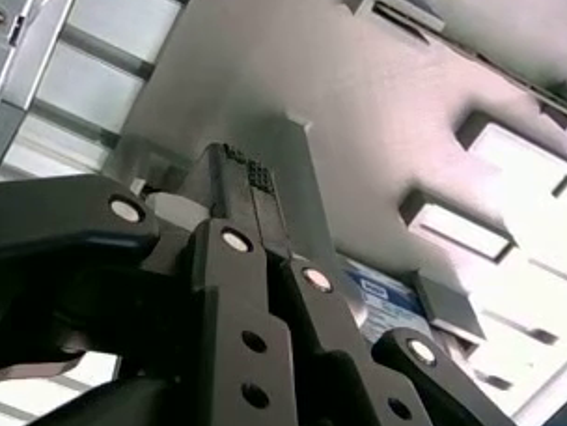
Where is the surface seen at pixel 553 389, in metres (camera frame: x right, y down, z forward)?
(0.160, 0.106, 0.466)

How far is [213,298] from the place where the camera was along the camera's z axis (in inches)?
3.96

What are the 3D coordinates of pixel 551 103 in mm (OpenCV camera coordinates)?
(116, -48, 345)

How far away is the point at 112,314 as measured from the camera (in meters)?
0.112

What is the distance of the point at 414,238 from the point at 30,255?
314 millimetres

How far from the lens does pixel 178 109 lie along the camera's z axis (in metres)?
0.347

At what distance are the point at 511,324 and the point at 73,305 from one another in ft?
1.205

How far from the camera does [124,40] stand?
13.11 inches

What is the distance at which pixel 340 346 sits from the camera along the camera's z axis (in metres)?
0.111

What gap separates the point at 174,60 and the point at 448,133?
13.4 cm

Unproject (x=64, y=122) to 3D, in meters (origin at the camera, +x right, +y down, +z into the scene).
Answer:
(-0.107, -0.044, 0.350)

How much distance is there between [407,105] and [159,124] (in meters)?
0.116

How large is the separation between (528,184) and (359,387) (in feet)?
0.972

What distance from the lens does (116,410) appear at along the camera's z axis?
0.267 ft

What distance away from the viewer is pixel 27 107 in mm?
338

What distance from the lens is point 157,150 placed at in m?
0.356

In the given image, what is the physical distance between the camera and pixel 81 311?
11.1 cm

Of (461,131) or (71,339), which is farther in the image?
(461,131)

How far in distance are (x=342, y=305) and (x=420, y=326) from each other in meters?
0.252

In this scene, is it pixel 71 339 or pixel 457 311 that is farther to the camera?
pixel 457 311

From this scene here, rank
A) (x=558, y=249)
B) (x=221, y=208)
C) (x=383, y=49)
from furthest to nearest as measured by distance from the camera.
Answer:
(x=558, y=249), (x=383, y=49), (x=221, y=208)

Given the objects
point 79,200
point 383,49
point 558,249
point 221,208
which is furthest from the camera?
point 558,249

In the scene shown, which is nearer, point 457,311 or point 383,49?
point 383,49
